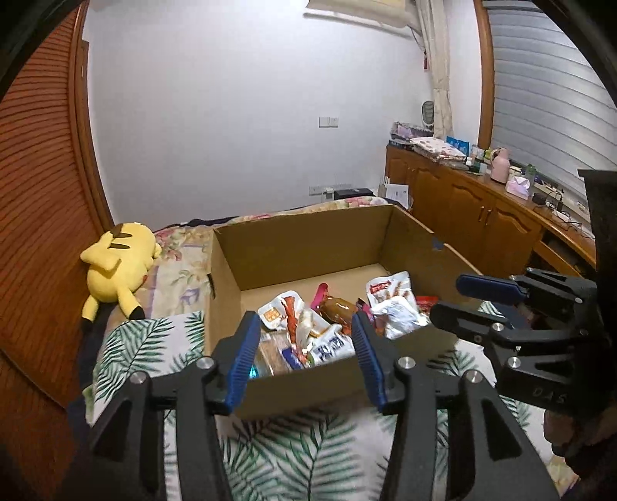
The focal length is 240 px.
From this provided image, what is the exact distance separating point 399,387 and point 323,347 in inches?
8.31

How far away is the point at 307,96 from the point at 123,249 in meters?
1.640

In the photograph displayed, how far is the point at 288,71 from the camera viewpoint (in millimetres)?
1386

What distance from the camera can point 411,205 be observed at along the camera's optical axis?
1.861 meters

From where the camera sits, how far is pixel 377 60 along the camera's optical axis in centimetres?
146.3

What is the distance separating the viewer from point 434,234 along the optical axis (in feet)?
1.019

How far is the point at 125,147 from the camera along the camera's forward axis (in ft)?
4.218

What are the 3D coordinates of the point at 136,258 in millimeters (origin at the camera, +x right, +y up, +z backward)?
(-643, -8, -730)

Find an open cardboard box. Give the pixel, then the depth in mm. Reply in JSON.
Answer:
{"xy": [309, 247], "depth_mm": 386}

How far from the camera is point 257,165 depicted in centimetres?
176.3

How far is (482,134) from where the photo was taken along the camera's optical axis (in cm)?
127.9

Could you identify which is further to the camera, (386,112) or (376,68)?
(386,112)

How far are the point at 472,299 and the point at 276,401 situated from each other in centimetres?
22.5

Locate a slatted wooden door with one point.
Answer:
[39, 193]

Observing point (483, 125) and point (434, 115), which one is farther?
point (434, 115)

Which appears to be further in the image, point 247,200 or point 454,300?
point 247,200

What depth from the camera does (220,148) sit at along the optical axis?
1.590 m

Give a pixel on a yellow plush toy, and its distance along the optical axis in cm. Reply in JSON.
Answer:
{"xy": [116, 266], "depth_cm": 61.8}

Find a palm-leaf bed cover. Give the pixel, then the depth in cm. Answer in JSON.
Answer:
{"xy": [301, 455], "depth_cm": 18.3}

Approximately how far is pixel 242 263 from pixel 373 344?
0.305 m

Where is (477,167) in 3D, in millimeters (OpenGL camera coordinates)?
(1240, 640, -1305)
